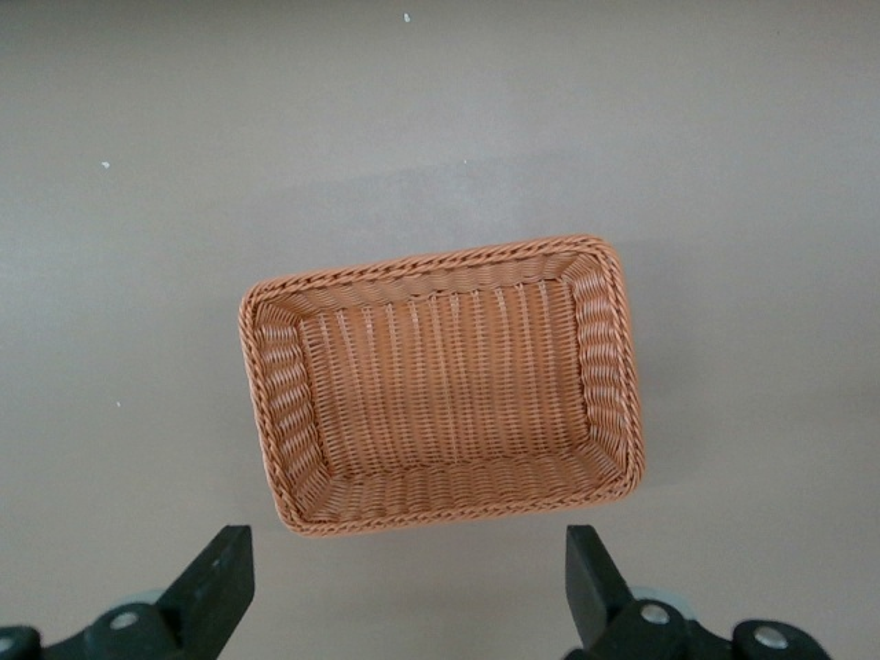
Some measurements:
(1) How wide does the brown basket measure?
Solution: 24.1 cm.
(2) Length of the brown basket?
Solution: 33.9 cm.
